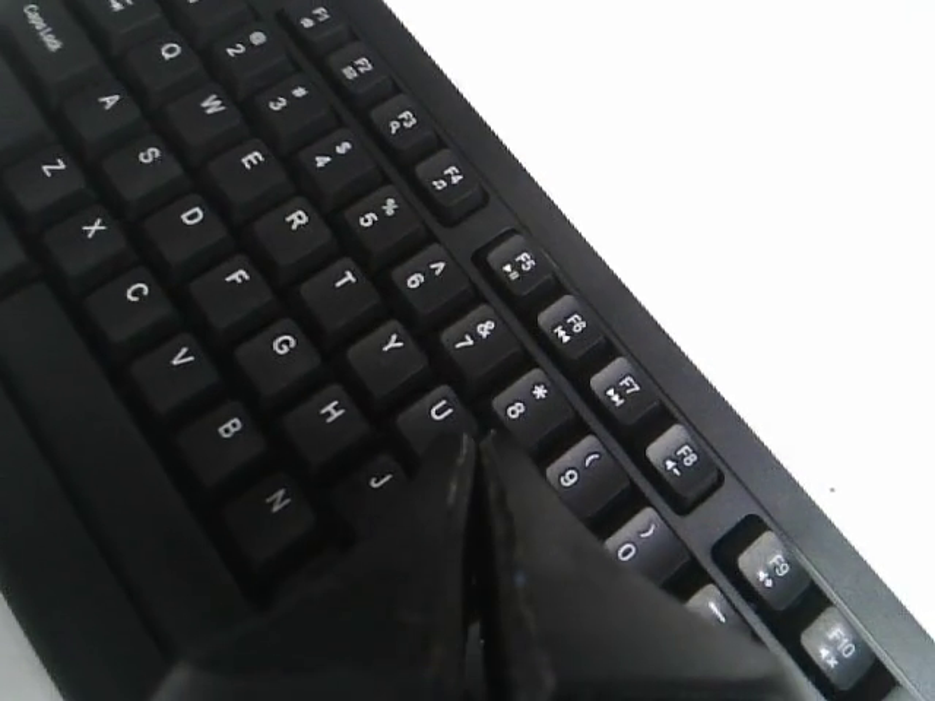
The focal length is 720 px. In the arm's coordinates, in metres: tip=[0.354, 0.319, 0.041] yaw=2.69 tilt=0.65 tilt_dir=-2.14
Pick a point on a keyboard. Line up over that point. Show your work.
Keyboard: at (284, 270)
Going straight down, the gripper lands at: (457, 526)
Offset right in the picture: about -0.040 m
Offset up in the picture: about 0.056 m
Picture right, in the arm's axes = (cos(yaw), sin(yaw)) = (cos(2.69), sin(2.69)) = (-0.900, 0.436)
Picture up, in the arm's axes = (-sin(yaw), cos(yaw)) = (-0.436, -0.900)
Move = offset right * picture right + offset up * picture up = -0.040 * (-0.900, 0.436) + 0.056 * (-0.436, -0.900) = (0.012, -0.068) m
Target = tip + move = (0.354, 0.319) + (0.012, -0.068) = (0.366, 0.251) m
Length of the move = sqrt(0.012^2 + (-0.068)^2) = 0.069 m
Already lined up (within 0.02 m)? 0.069 >= 0.02, so no
